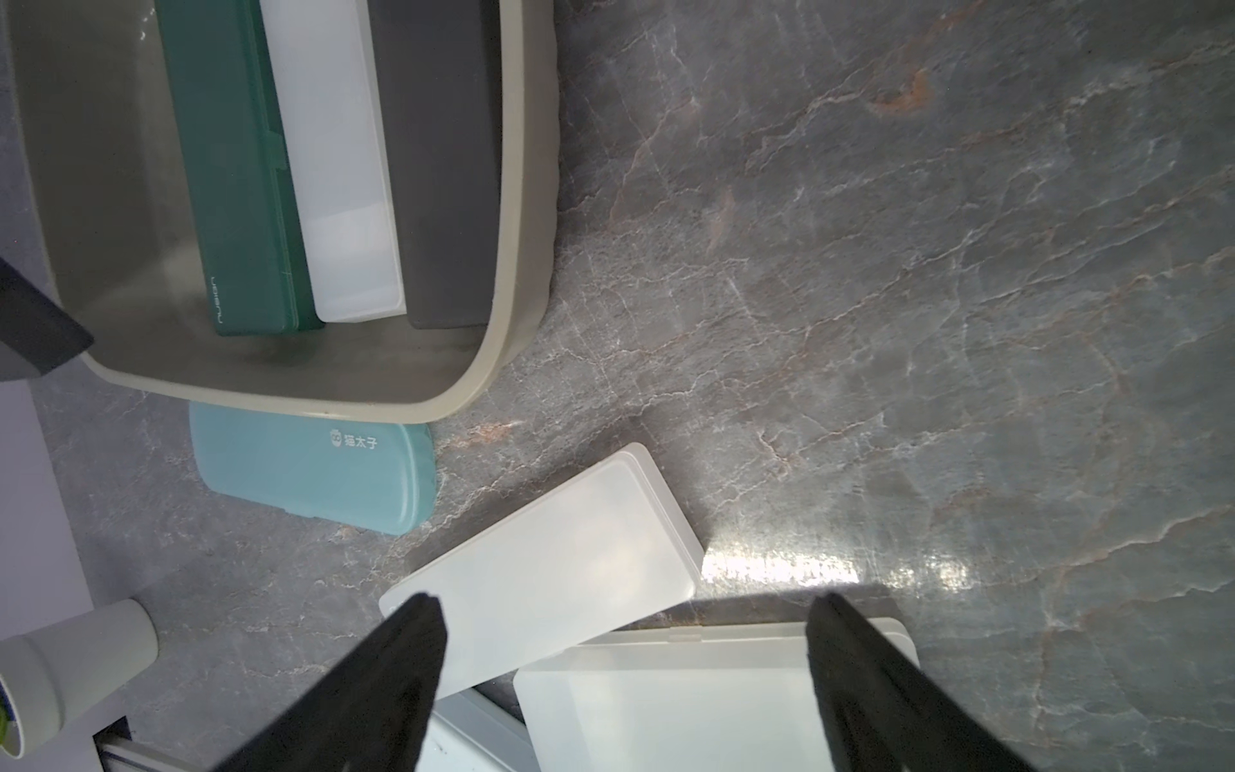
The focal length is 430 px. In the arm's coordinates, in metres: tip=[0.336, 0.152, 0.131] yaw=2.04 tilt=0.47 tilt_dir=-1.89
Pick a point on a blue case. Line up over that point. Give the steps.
Blue case: pixel (354, 473)
Where the gripper would land: (708, 457)
Error right in the picture: about -0.212 m
Error up in the picture: about -0.028 m
Picture right, in the arm's axes = (cos(yaw), sin(yaw)) = (cos(2.04), sin(2.04)) = (-0.452, 0.892)
Picture up, in the arm's axes = (-sin(yaw), cos(yaw)) = (-0.892, -0.452)
Move = error right * picture right + error up * picture up = -0.212 * (-0.452, 0.892) + (-0.028) * (-0.892, -0.452) = (0.121, -0.176) m
Goal = tip + move = (0.336, 0.152) + (0.121, -0.176) = (0.457, -0.024) m
Distance to move = sqrt(0.121^2 + (-0.176)^2) = 0.214 m
Lined up before the move (within 0.02 m)? 0.214 >= 0.02, so no
